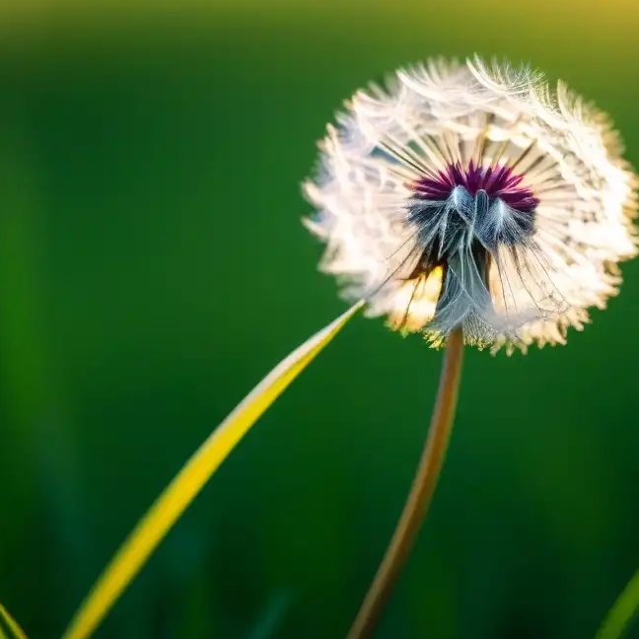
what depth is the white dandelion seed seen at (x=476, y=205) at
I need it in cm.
18.2 centimetres.
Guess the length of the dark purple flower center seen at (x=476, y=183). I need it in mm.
16 millimetres.
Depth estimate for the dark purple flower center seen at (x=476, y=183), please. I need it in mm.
187 millimetres.
